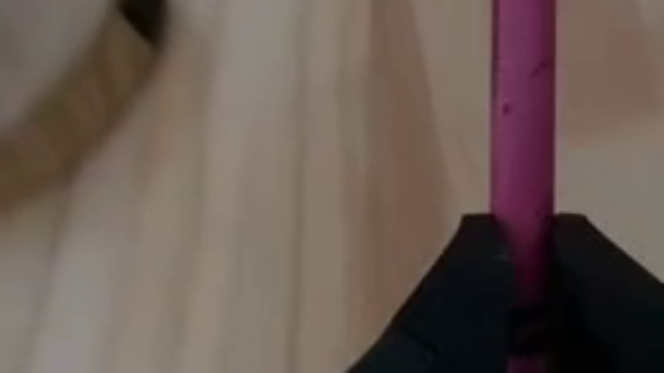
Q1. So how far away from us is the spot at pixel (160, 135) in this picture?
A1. Approximately 12.3 inches.

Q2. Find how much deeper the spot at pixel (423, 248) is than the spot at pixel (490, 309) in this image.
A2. Approximately 6.3 inches.

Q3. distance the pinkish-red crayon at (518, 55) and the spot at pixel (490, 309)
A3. My estimate is 1.3 inches.

